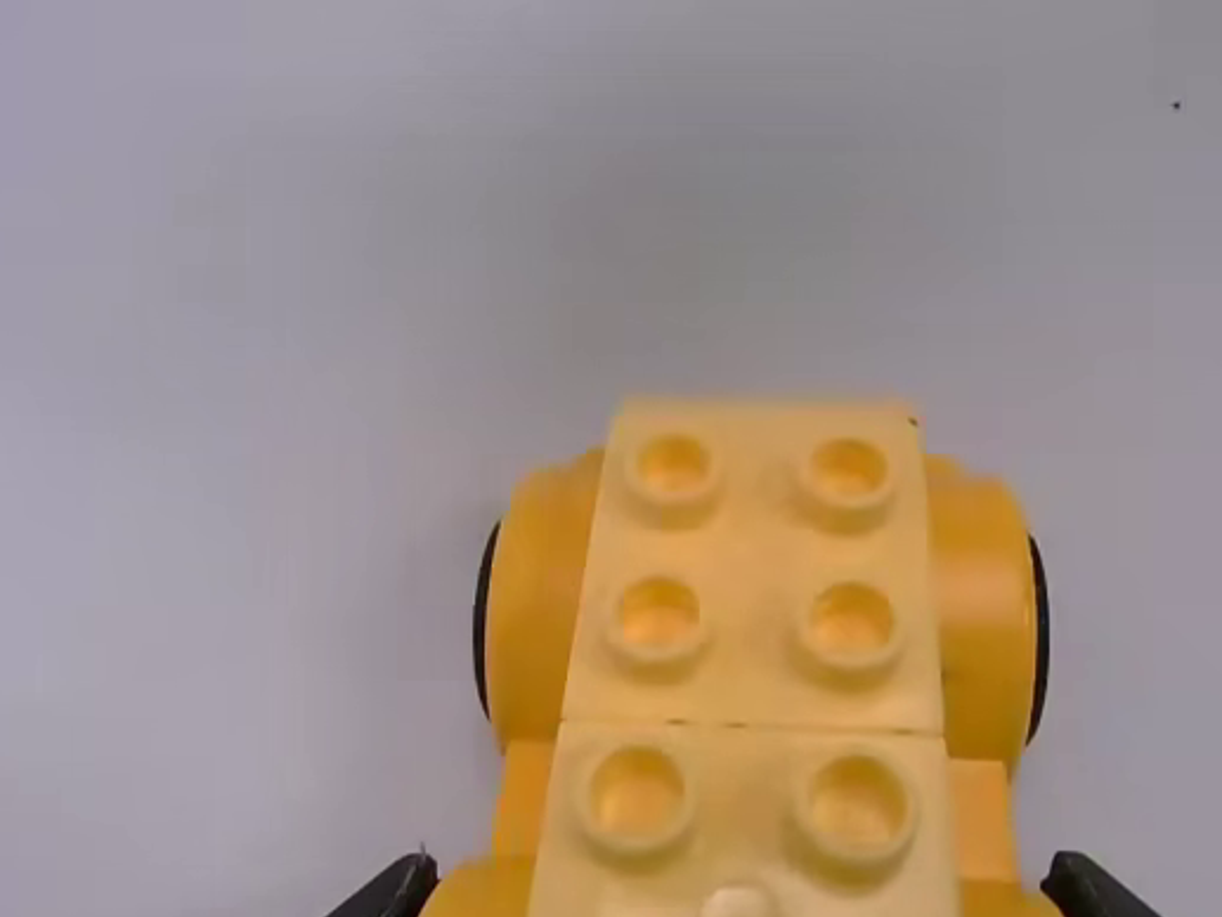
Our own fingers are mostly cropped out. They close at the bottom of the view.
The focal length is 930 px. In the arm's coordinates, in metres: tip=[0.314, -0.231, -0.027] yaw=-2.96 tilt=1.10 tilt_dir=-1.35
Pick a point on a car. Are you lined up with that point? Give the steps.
Car: pixel (585, 568)
Spot straight below the gripper: (724, 911)
Offset right in the picture ≈ -0.011 m
Offset up in the picture ≈ 0.025 m
Picture right, in the arm's axes = (cos(yaw), sin(yaw)) = (cos(-2.96), sin(-2.96)) = (-0.984, -0.181)
Picture up, in the arm's axes = (-sin(yaw), cos(yaw)) = (0.181, -0.984)
Move = offset right × picture right + offset up × picture up = -0.011 × (-0.984, -0.181) + 0.025 × (0.181, -0.984) = (0.015, -0.023) m
Target = tip + move = (0.314, -0.231) + (0.015, -0.023) = (0.329, -0.254) m
Distance to move = √(0.015² + (-0.023)²) = 0.027 m
Lined up (within 0.02 m)? 0.027 ≥ 0.02, so no
